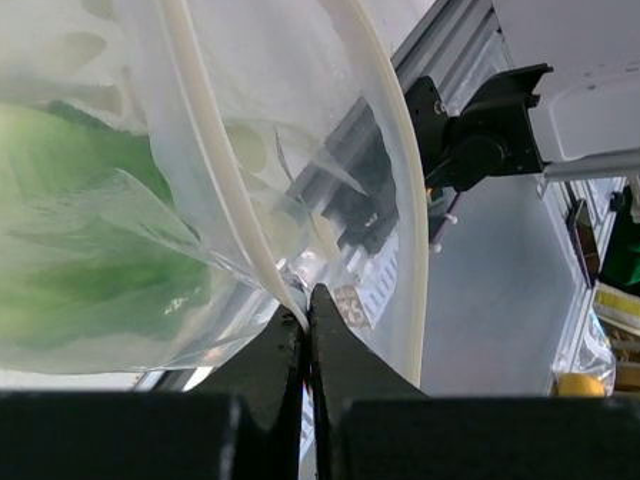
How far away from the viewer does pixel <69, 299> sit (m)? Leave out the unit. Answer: 0.283
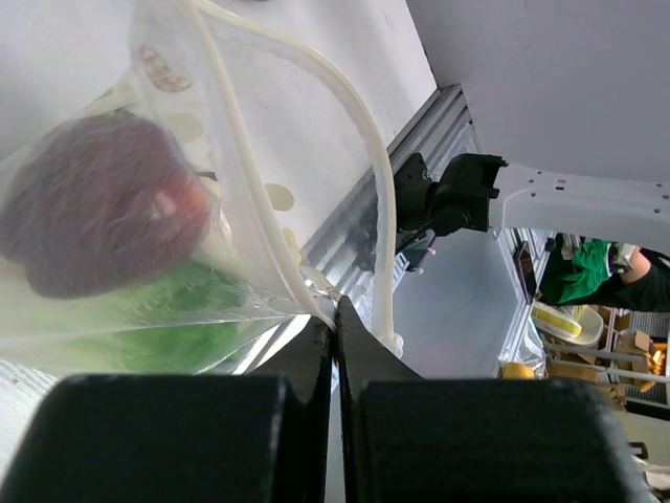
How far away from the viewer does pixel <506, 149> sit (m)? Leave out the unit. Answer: 0.761
